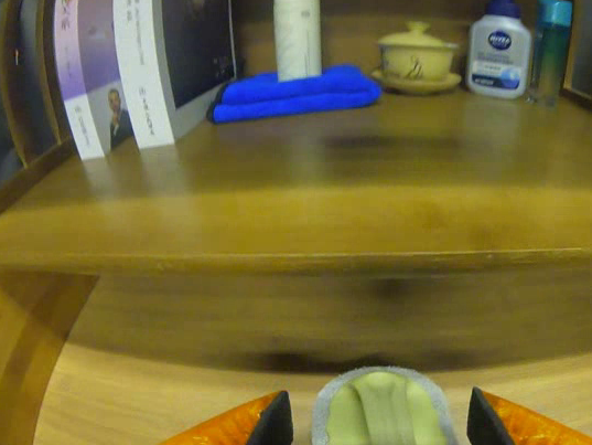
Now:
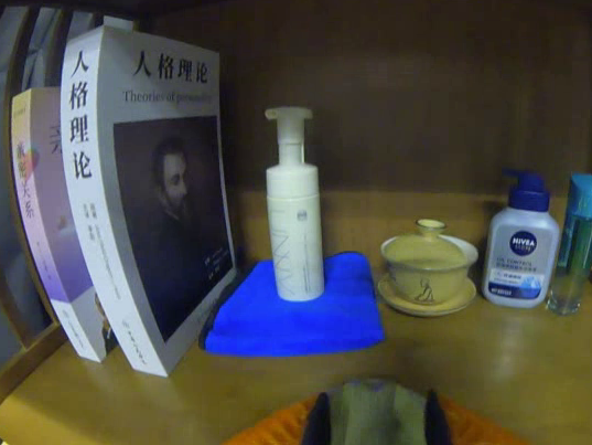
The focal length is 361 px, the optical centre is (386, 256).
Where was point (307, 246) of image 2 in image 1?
[308, 38]
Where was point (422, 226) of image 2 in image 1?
[410, 26]
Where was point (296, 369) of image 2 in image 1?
[299, 127]
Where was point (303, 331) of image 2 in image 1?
[307, 93]
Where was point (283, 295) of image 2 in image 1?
[285, 79]
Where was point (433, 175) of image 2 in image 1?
[417, 3]
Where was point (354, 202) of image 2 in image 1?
[346, 25]
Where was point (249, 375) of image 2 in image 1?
[256, 130]
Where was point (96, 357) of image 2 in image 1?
[100, 152]
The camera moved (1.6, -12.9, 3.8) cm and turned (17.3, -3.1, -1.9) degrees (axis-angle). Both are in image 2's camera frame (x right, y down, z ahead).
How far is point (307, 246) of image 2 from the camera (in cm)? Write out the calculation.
Match in image 1: (308, 38)
Lens distortion: too large to triangulate
Estimated depth: about 29.6 cm
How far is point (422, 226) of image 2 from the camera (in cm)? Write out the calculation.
Match in image 1: (410, 26)
Lens distortion: too large to triangulate
Estimated depth: about 30.1 cm
